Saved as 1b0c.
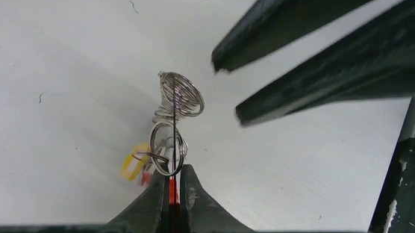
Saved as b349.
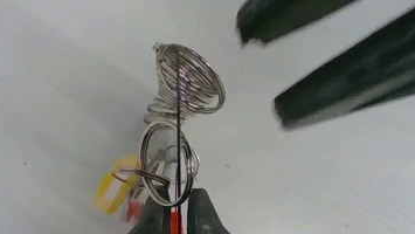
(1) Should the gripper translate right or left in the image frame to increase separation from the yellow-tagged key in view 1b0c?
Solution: right
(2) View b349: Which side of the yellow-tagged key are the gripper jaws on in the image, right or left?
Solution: right
